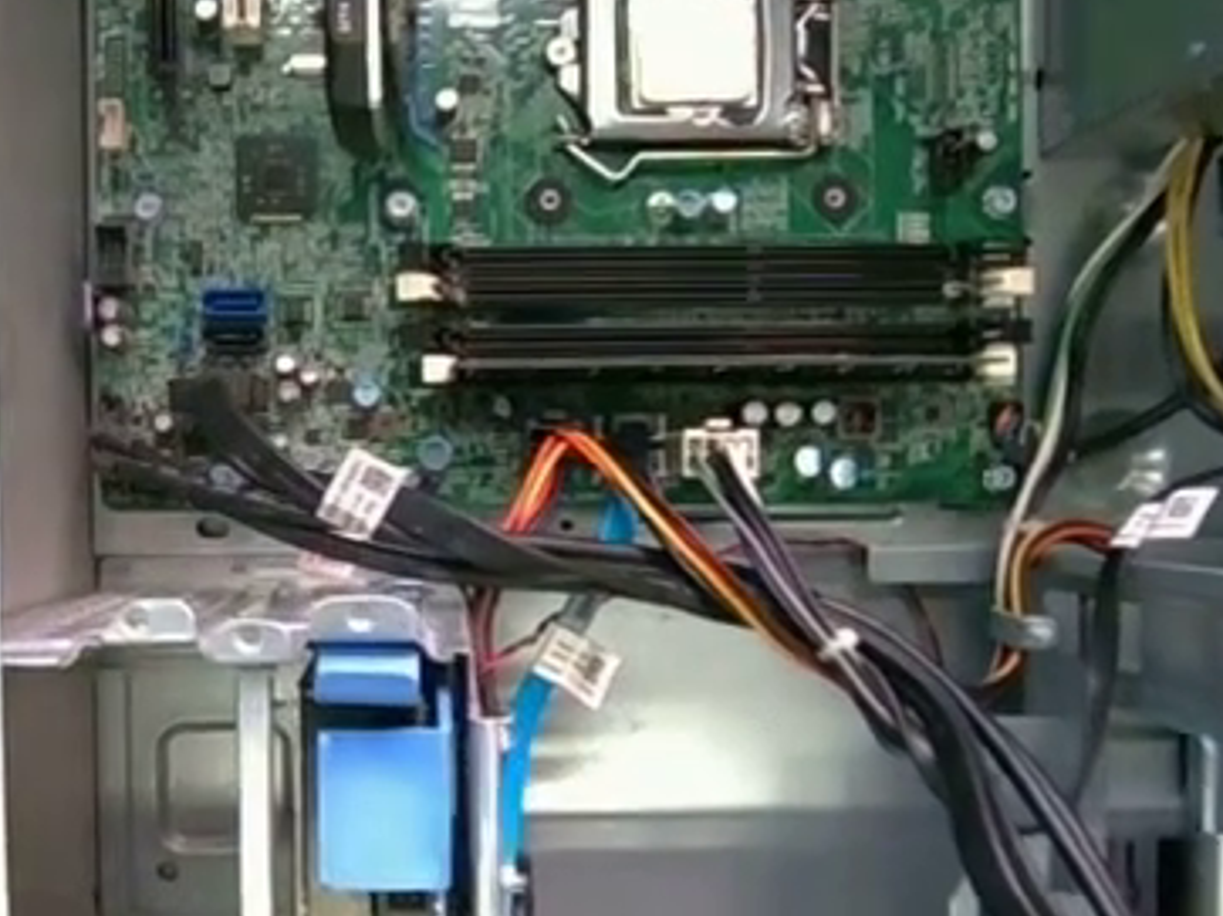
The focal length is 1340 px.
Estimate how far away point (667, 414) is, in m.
0.352
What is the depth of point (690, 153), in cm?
34.9
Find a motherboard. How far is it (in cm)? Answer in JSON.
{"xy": [562, 59], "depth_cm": 35.1}
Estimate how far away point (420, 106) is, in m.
0.351
